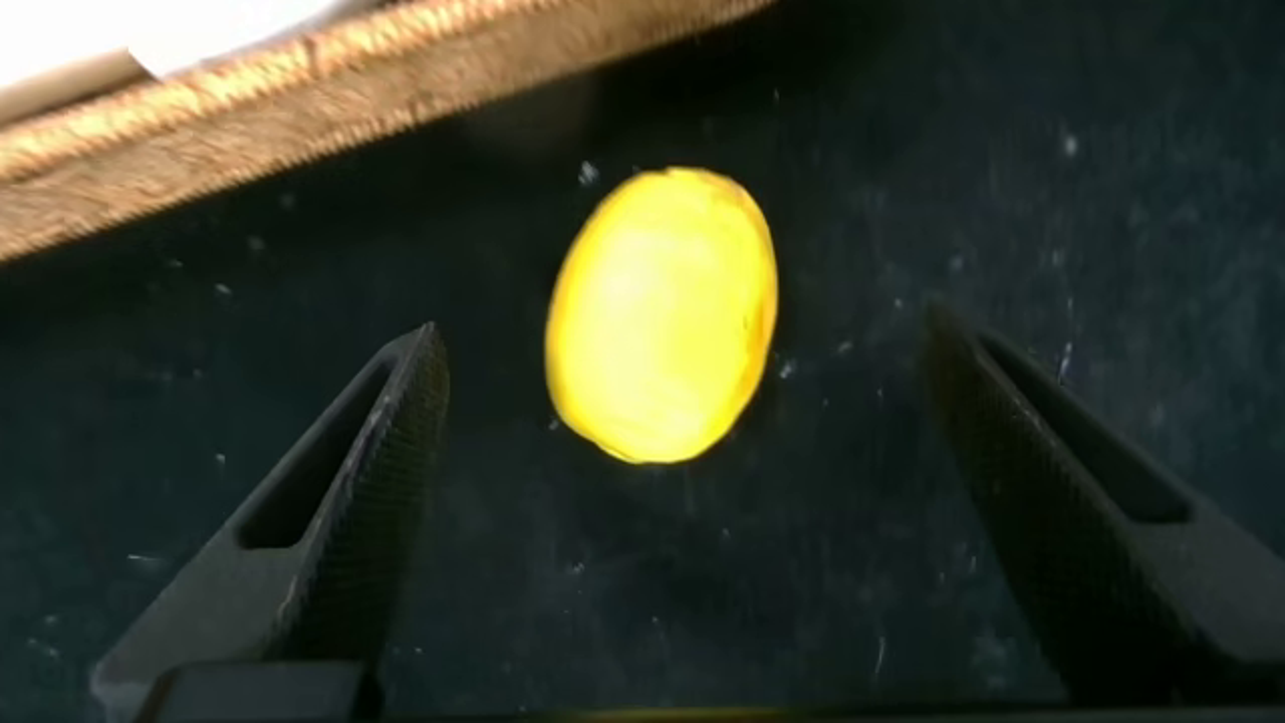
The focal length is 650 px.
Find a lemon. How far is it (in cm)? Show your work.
Location: (663, 310)
Opposite edges: (628, 461), (695, 169)
Span in the image = √((695 − 628)² + (461 − 169)²) = 300 px
Real span ≈ 7.7 cm
Distance = focal length × real span ÷ span in the image = 650 × 7.7 ÷ 300 = 16.7 cm
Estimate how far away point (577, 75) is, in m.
0.198
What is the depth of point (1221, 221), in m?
0.226
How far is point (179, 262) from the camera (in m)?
0.193
